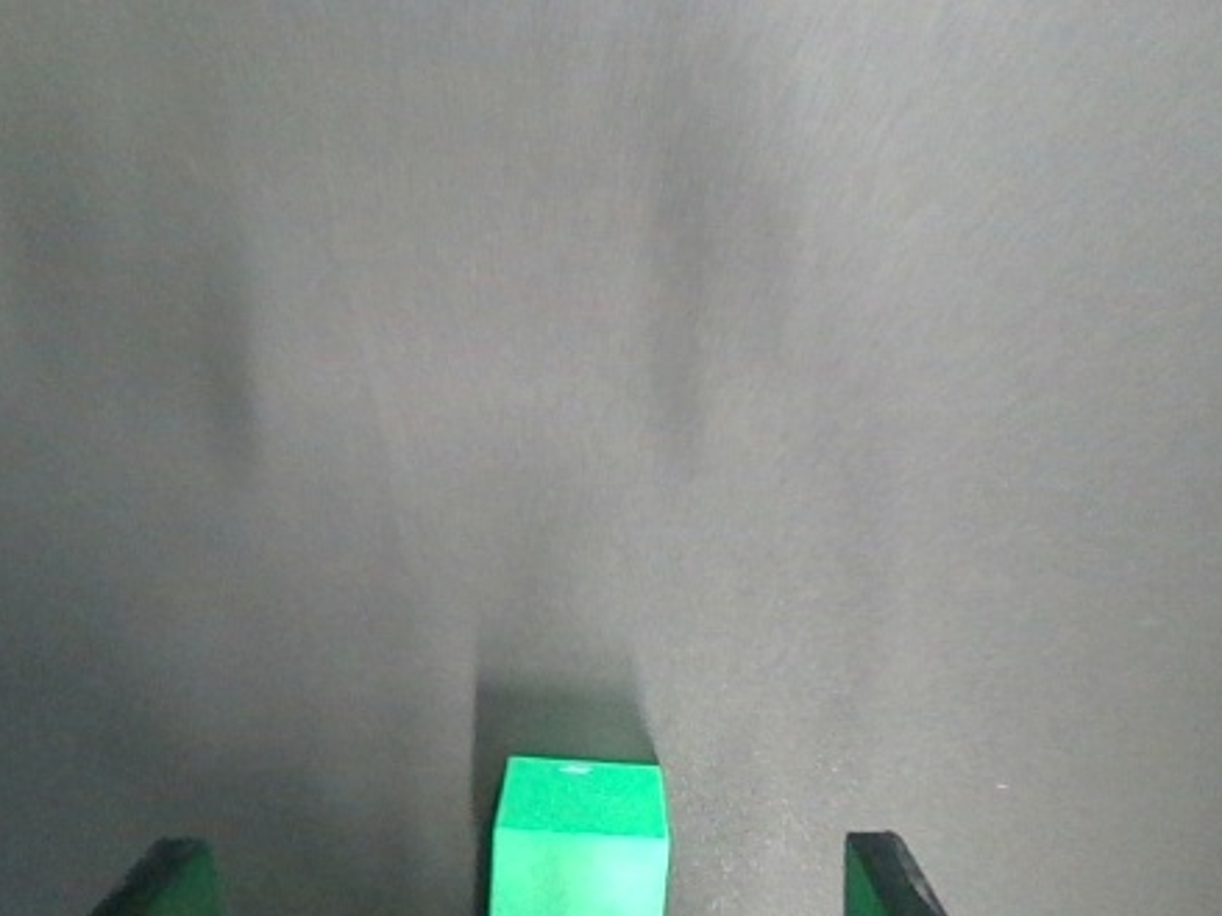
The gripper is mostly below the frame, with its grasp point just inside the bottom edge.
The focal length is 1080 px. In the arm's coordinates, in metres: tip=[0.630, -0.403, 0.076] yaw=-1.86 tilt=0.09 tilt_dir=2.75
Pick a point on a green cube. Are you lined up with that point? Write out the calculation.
Green cube: pixel (577, 889)
Going straight down, the gripper lands at: (559, 709)
Error right in the image ≈ 0.004 m
Error up in the image ≈ -0.022 m
Image right, in the arm's axes = (cos(yaw), sin(yaw)) = (cos(-1.86), sin(-1.86)) = (-0.285, -0.958)
Image up, in the arm's axes = (-sin(yaw), cos(yaw)) = (0.958, -0.285)
Move = error right × image right + error up × image up = 0.004 × (-0.285, -0.958) + (-0.022) × (0.958, -0.285) = (-0.022, 0.002) m
New position = tip + move = (0.630, -0.403) + (-0.022, 0.002) = (0.608, -0.401) m
Distance to move = √((-0.022)² + 0.002²) = 0.022 m
Lined up (within 0.02 m)? 0.022 ≥ 0.02, so no
